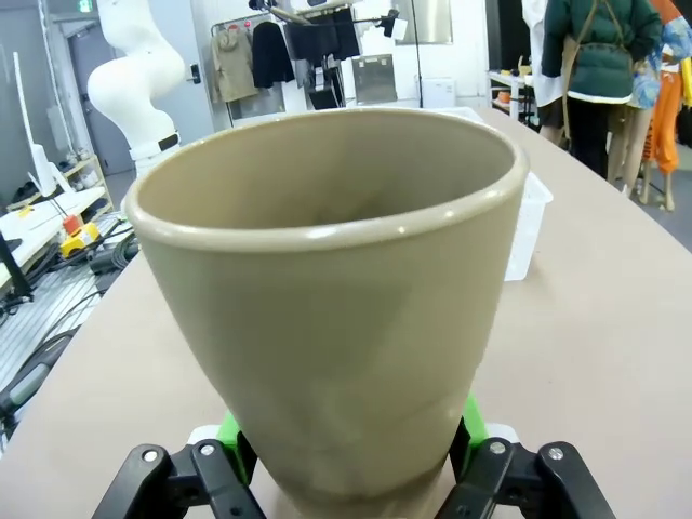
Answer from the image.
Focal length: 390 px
[INFO] point (x=601, y=310) depth: 9.7 inches
[INFO] estimated depth of point (x=612, y=479): 5.7 inches
[INFO] more distant of point (x=104, y=476) / point (x=141, y=165): Point (x=141, y=165)
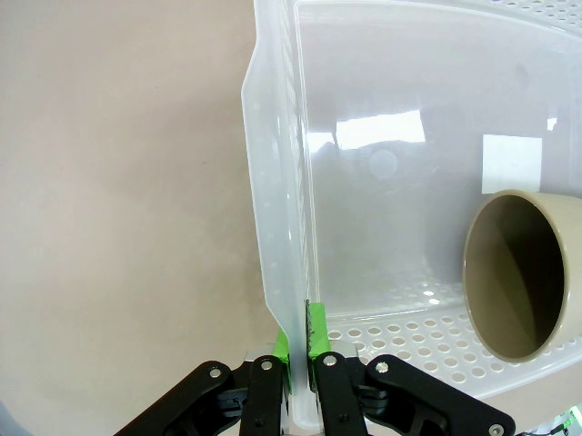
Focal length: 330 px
[INFO] point (x=282, y=226) depth: 3.9 inches
[INFO] estimated depth of point (x=325, y=118): 6.5 inches
[INFO] more distant of the tan cup at (x=523, y=272) / point (x=67, y=412): Point (x=67, y=412)
